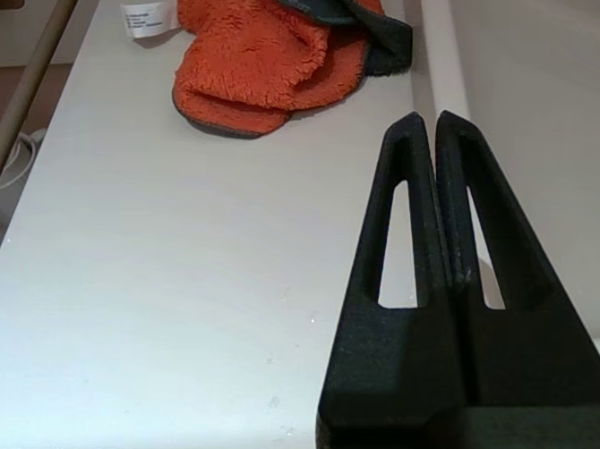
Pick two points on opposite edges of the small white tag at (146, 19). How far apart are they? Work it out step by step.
Actual size: about 3.2 cm
Edge pixels: (124, 22), (177, 15)
Apparent size = sqrt((177 - 124)^2 + (22 - 15)^2) = 53 px
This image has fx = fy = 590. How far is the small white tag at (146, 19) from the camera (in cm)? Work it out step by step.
Depth = focal length * actual size / apparent size = 590 * 3.2 / 53 = 35.6 cm
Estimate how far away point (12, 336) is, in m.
0.269
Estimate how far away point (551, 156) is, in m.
0.370
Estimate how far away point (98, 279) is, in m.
0.286
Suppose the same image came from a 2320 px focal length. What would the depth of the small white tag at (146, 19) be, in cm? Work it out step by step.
Depth = focal length * actual size / apparent size = 2320 * 3.2 / 53 = 140.1 cm
